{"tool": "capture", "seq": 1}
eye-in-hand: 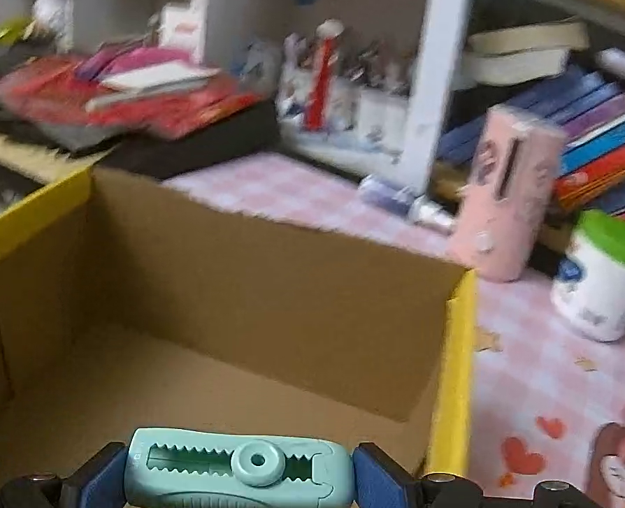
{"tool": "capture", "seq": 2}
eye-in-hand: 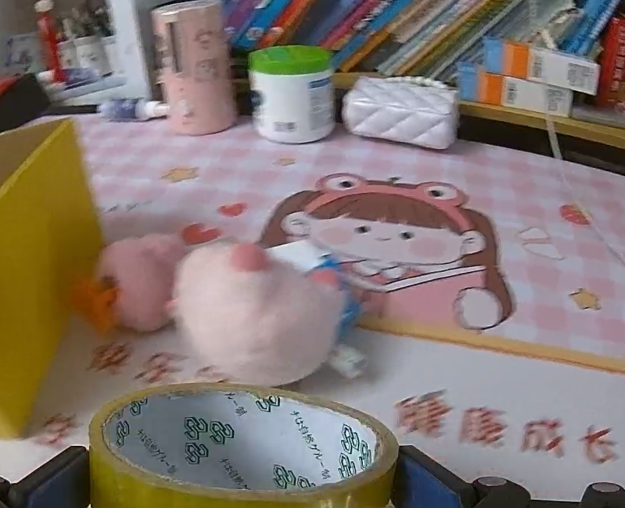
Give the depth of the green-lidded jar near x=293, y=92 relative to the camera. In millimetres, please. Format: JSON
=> {"value_mm": 560}
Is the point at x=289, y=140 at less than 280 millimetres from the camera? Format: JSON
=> {"value": false}
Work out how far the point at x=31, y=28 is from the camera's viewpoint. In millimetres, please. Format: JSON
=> {"value_mm": 925}
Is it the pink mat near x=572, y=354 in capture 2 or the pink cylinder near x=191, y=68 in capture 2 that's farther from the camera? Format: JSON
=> {"value": "pink cylinder"}
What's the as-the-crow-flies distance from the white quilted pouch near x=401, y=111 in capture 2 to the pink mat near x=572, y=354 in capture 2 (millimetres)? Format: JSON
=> {"value_mm": 334}
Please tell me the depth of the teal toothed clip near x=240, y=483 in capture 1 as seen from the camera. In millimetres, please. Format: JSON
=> {"value_mm": 124}
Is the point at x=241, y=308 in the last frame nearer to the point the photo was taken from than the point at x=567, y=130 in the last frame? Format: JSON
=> {"value": true}
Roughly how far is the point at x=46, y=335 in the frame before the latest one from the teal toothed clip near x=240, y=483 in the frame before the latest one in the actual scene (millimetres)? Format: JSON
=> {"value_mm": 228}
